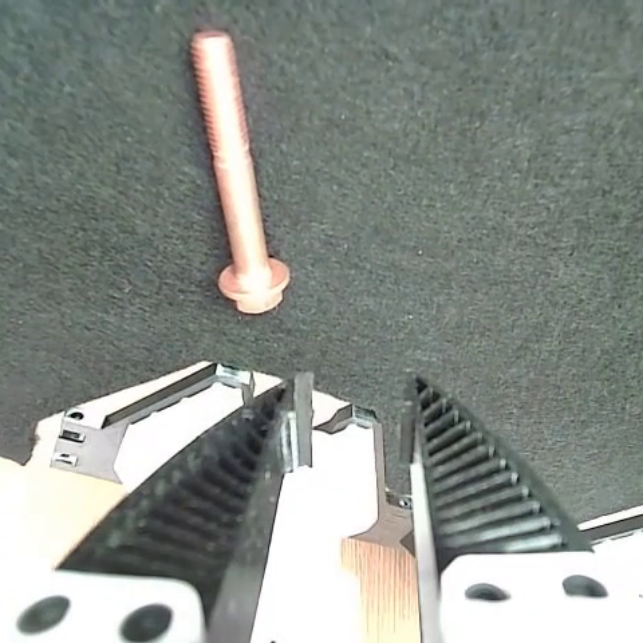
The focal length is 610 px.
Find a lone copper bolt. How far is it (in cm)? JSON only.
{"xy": [240, 174], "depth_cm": 15.5}
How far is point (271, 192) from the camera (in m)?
0.166
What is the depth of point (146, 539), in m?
0.084
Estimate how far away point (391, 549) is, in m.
0.286
